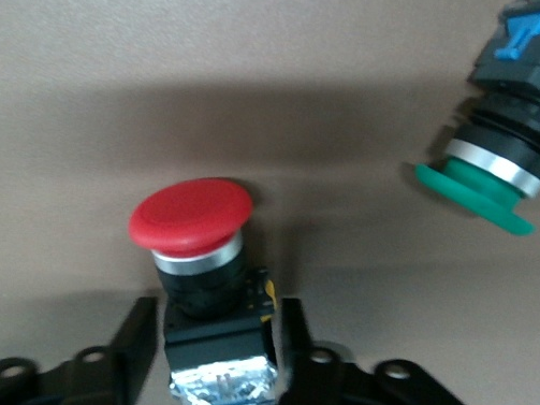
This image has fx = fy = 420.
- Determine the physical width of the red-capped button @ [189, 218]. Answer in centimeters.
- 3.8 cm
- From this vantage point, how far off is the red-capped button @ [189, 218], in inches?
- 4.9 in
